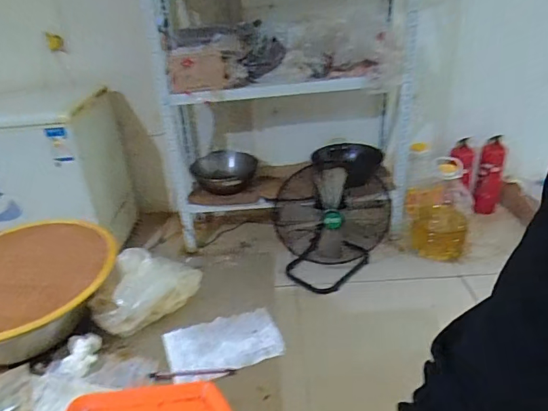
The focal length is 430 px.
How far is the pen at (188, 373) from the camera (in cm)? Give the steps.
Edges: (148, 377), (237, 371)
Actual size across the line of sight ~ 15.3 cm
Size in the image = sqrt((237 - 148)**2 + (377 - 371)**2) = 89 px
Depth = focal length * actual size / size in the image = 430 * 15.3 / 89 = 73.9 cm
